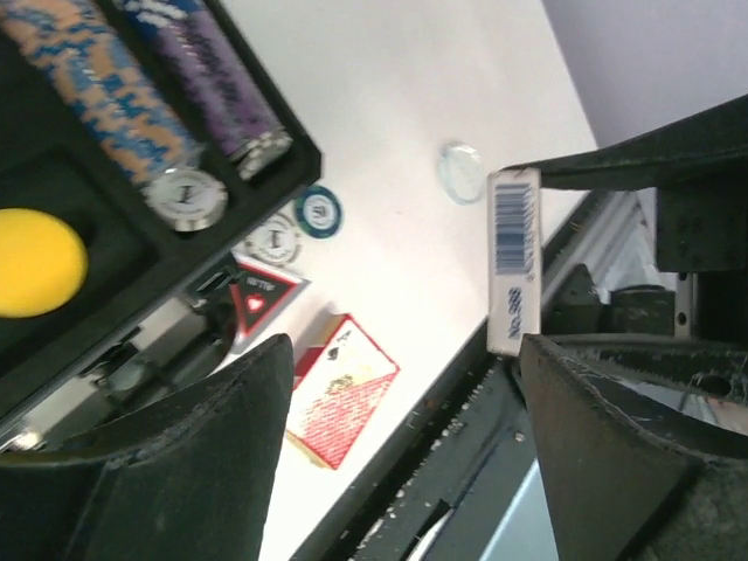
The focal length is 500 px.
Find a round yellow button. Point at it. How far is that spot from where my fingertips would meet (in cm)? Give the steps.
Where the fingertips would meet: at (406, 342), depth ~ 14.9 cm
Round yellow button: at (14, 263), depth ~ 22.3 cm
Ahead = object depth - fingertip depth = 22.3 - 14.9 = 7.4 cm
Right of the fingertips ~ -17.7 cm
Down from the fingertips ~ -2.6 cm
Distance = sqrt(ahead**2 + right**2 + down**2) = sqrt(7.4**2 + (-17.7)**2 + (-2.6)**2) = 19.4 cm
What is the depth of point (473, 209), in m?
0.499
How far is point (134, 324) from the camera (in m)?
0.242
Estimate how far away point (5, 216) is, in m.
0.222
